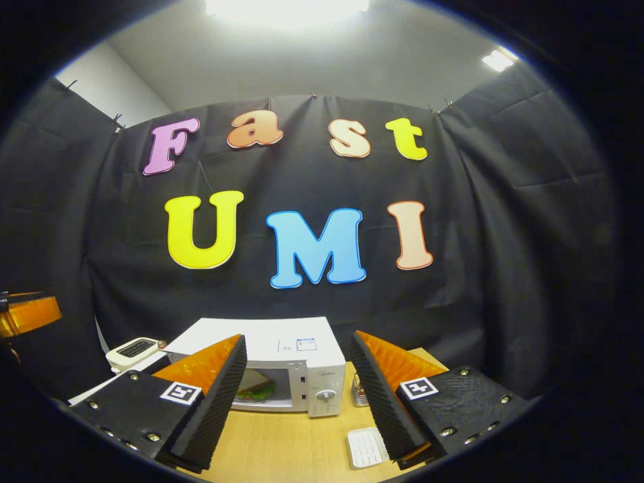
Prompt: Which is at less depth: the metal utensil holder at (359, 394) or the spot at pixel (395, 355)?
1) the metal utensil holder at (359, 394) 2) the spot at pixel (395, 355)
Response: 2

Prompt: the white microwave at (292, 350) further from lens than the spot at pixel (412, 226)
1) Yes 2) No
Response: 2

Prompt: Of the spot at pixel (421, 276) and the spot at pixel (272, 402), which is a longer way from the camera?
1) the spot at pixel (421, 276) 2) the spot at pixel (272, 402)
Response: 1

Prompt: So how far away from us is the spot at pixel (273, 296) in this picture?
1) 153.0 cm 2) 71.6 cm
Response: 2

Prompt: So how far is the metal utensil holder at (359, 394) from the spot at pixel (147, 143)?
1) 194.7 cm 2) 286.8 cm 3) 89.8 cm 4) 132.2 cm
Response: 4

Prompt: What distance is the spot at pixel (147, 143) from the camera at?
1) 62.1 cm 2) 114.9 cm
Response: 1

